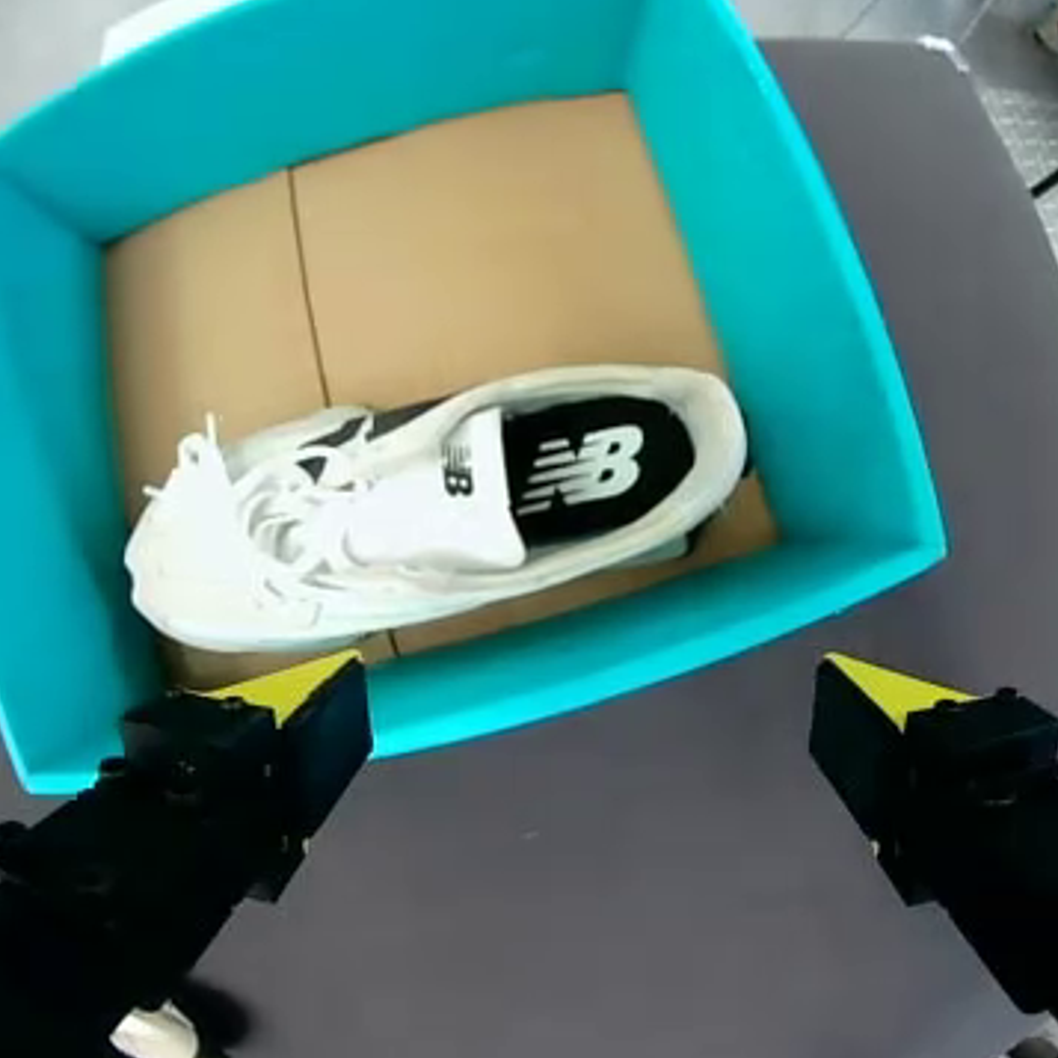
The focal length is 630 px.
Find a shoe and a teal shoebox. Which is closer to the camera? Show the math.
Shoe: pixel (351, 523), depth ≈ 21.3 cm
Teal shoebox: pixel (463, 28), depth ≈ 25.4 cm
Comparison: 21.3 < 25.4
Closer: shoe
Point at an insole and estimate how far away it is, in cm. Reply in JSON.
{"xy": [594, 463], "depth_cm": 27.2}
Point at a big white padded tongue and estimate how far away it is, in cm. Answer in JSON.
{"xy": [443, 508], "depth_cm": 20.3}
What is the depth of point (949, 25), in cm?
141.7
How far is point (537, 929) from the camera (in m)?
0.283
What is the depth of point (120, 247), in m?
0.298
